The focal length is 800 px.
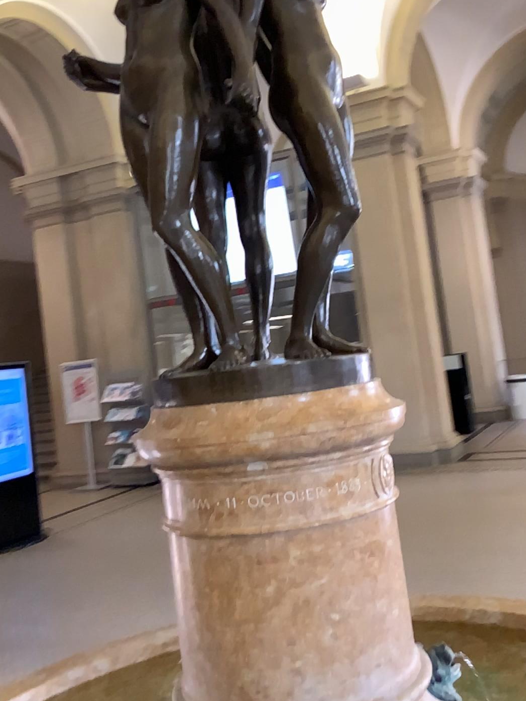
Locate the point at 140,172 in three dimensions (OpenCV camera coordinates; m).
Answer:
(-0.22, -0.33, 1.47)

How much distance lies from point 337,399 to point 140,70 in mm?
704

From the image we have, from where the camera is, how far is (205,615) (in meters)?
1.44

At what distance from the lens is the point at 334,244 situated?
147 centimetres

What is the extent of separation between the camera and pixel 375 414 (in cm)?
144

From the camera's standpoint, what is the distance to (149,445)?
1.50 m

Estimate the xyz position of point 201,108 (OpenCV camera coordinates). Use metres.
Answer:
(-0.12, -0.47, 1.53)

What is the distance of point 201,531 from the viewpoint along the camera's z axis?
4.73 ft

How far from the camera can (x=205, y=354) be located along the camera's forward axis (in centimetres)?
149

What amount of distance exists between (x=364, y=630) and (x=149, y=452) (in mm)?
495

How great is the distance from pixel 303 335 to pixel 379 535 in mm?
389

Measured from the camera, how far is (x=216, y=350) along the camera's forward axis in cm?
149

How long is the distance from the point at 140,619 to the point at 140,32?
5.81ft

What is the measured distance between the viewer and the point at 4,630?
2.47 meters

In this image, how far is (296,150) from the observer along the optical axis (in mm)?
1485

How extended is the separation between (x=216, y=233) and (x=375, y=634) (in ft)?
2.67

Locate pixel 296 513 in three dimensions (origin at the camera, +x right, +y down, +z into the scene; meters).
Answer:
(0.06, 0.28, 1.40)
